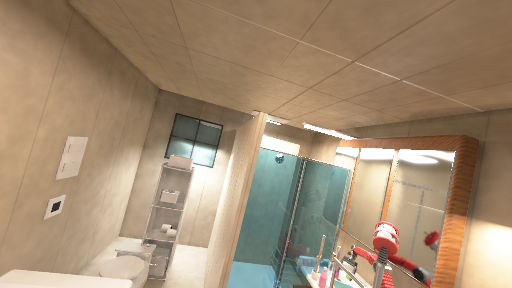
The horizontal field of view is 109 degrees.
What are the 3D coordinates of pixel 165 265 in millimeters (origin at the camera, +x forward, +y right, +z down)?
(2532, -1238, 1662)

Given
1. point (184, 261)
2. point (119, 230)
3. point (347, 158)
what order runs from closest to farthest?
point (347, 158) → point (184, 261) → point (119, 230)

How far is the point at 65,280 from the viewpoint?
1.256m

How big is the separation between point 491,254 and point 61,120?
3371 millimetres

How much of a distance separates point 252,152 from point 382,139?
1525 millimetres

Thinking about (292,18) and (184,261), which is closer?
(292,18)

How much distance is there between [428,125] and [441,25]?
4.579ft

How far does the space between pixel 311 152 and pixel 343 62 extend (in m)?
2.874

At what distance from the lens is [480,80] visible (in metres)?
1.128

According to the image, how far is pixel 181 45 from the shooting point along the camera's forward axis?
158.9 centimetres

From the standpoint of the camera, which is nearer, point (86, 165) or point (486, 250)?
point (486, 250)

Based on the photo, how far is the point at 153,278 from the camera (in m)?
2.466

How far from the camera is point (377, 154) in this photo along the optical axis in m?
2.073

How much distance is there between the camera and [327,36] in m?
1.068

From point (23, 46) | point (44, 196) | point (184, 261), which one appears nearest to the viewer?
point (23, 46)

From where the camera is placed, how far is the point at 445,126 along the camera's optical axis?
1.705 meters

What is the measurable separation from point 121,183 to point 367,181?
136.15 inches

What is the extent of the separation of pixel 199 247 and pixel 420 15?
4.131m

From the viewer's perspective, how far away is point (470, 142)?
4.553 feet

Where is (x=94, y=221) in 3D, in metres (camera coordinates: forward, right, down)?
(2.401, -2.094, 1.005)

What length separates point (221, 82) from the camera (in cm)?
228.0

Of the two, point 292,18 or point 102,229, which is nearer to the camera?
point 292,18

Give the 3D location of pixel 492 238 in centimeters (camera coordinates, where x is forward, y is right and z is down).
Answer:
(127.4, 162.8, 65.0)
